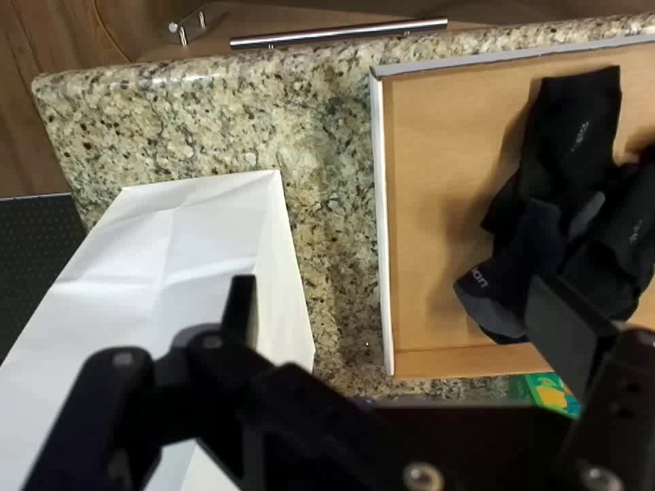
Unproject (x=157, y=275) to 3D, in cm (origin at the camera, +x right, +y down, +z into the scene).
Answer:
(-11.4, 2.0, 33.0)

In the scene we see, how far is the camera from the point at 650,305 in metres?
0.536

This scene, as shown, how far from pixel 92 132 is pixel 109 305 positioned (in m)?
0.194

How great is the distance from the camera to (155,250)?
13.73 inches

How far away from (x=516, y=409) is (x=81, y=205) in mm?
453

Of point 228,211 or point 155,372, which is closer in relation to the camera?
point 155,372

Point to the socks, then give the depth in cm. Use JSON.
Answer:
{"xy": [573, 177], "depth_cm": 43.7}

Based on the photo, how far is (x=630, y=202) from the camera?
0.427 m

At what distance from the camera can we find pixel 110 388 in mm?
96

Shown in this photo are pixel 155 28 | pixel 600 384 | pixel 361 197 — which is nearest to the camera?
pixel 600 384

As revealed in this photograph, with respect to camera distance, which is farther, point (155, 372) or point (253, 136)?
point (253, 136)

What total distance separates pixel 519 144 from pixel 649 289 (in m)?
0.226

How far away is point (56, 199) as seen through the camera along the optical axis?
1.296 m

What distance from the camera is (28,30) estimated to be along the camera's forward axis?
43.04 inches

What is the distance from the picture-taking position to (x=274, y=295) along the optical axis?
1.286 ft

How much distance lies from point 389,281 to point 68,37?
40.31 inches

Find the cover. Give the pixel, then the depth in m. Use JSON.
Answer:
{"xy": [433, 149], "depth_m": 0.438}

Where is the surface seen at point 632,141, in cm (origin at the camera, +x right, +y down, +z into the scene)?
(25.9, -8.8, 43.9)

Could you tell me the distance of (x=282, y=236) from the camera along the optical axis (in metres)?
0.439
